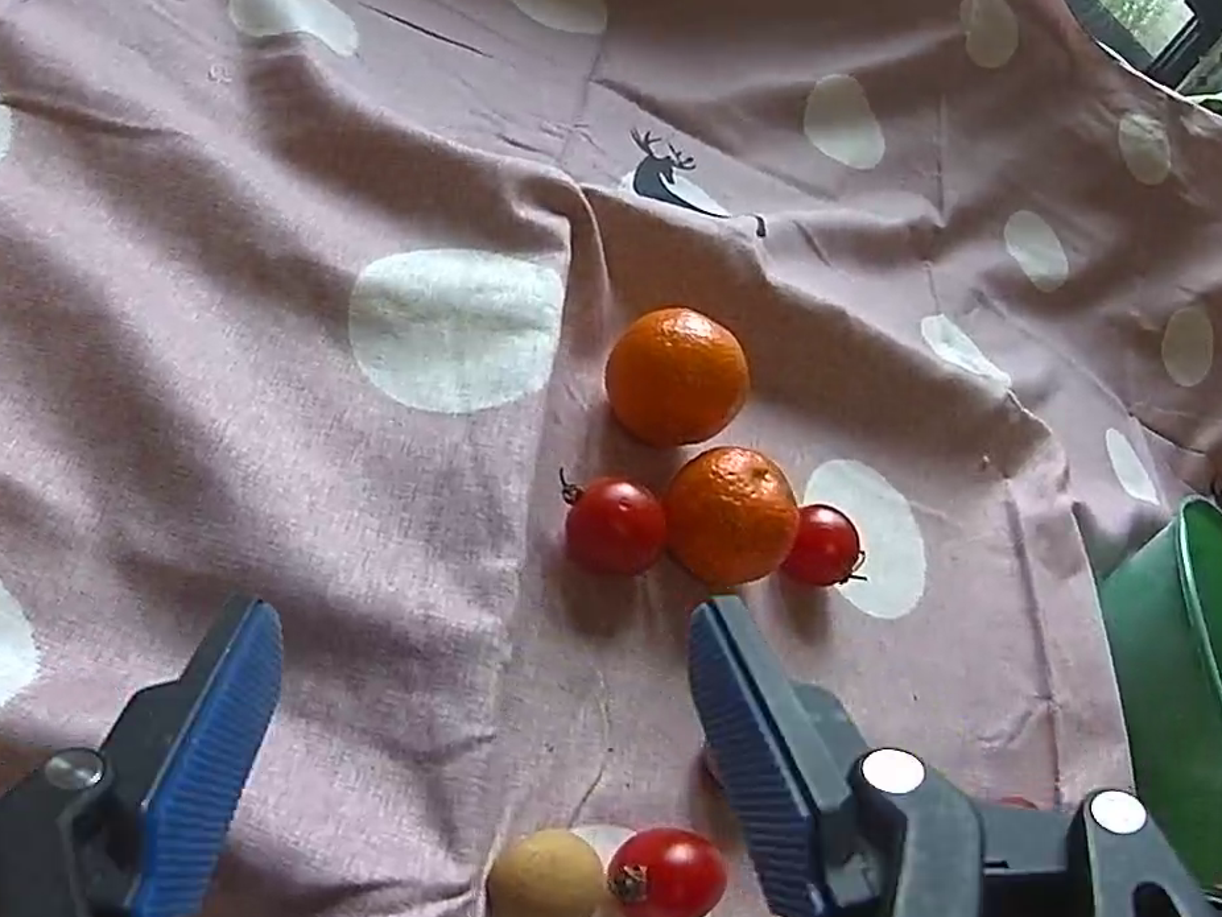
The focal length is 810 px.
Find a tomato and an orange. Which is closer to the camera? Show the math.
Tomato: at (667, 880), depth ≈ 16.3 cm
Orange: at (675, 374), depth ≈ 24.8 cm
Compare the depths: 16.3 < 24.8
Answer: tomato
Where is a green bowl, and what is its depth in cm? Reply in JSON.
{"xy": [1180, 618], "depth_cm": 23.9}
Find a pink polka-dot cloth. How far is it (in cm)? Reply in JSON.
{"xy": [219, 207], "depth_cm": 24.0}
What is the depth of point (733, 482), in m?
0.23
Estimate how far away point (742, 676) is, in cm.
9.6
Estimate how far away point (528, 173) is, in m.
0.27
